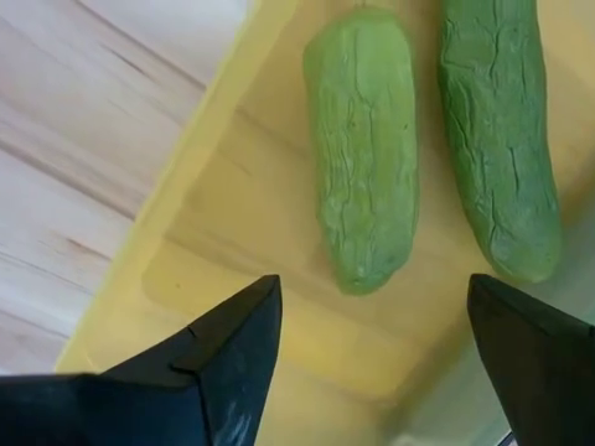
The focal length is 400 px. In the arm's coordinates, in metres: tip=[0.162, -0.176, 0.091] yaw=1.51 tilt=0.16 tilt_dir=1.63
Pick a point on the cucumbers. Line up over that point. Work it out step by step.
Cucumbers: at (365, 175)
Spot straight below the gripper: (340, 219)
Gap right in the picture ≈ 0.009 m
Gap up in the picture ≈ 0.019 m
Picture right, in the arm's axes = (cos(yaw), sin(yaw)) = (cos(1.51), sin(1.51)) = (0.061, 0.998)
Picture up, in the arm's axes = (-sin(yaw), cos(yaw)) = (-0.998, 0.061)
Move = gap right · picture right + gap up · picture up = 0.009 · (0.061, 0.998) + 0.019 · (-0.998, 0.061) = (-0.018, 0.010) m
Target = tip + move = (0.162, -0.176) + (-0.018, 0.010) = (0.144, -0.166) m
Distance to move = √((-0.018)² + 0.010²) = 0.021 m
Lined up to begin with (within 0.02 m)? 0.021 ≥ 0.02, so no
